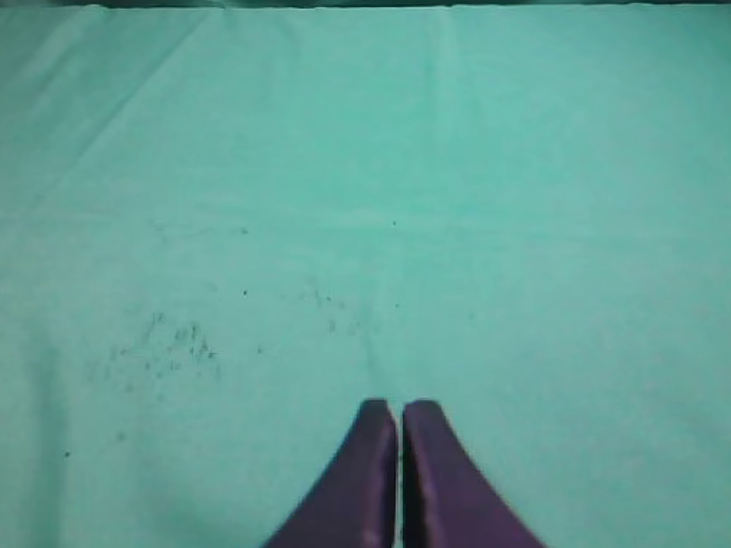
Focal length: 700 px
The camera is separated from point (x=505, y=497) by 265 millimetres.
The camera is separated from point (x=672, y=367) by 304 millimetres.
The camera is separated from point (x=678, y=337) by 317 millimetres.
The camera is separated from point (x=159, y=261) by 390 millimetres.
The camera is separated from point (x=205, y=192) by 441 millimetres.
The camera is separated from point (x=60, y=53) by 638 millimetres.
